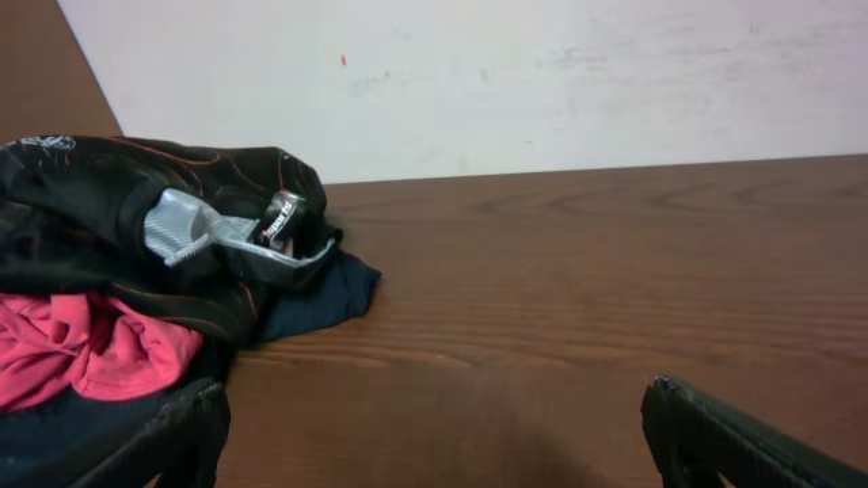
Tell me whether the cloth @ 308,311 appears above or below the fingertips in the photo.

Above

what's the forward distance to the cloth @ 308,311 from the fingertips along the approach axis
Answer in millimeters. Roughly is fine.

234 millimetres

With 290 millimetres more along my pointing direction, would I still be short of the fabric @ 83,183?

No

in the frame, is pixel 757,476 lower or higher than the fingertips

Lower

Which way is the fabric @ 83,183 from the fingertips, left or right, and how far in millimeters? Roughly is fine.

231 millimetres to the left

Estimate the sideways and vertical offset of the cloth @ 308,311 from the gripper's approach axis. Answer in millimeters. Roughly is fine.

108 millimetres to the left and 139 millimetres down

